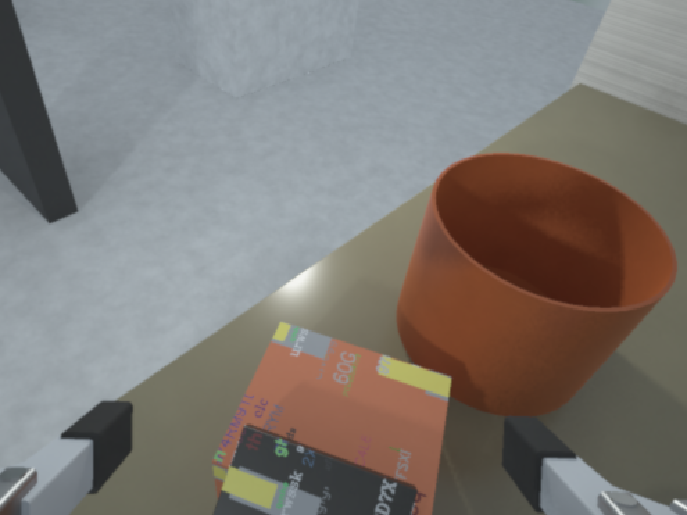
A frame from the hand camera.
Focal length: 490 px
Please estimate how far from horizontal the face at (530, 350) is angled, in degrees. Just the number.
90

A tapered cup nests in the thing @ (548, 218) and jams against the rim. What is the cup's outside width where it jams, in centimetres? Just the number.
16

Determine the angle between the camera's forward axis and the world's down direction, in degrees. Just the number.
46

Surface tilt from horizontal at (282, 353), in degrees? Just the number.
0

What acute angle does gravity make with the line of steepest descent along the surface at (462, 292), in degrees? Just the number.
0

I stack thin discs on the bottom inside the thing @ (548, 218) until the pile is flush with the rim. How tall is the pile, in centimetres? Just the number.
13

